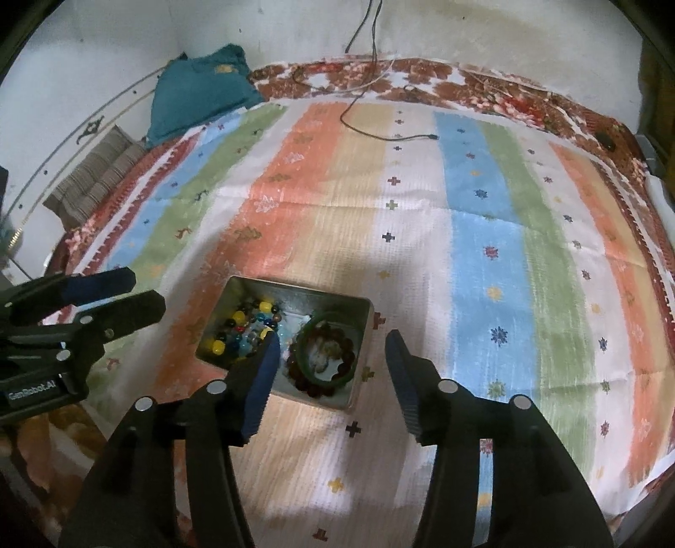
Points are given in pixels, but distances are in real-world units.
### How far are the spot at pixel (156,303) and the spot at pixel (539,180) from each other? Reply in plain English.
Just about 0.591 m.

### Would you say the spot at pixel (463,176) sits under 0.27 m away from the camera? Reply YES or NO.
NO.

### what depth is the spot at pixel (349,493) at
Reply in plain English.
About 0.165 m.

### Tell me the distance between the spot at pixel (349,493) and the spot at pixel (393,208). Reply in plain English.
That's roughly 0.341 m.

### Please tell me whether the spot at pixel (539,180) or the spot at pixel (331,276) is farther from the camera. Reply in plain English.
I think the spot at pixel (539,180).

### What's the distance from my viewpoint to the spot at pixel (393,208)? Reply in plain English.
Looks like 0.346 m.

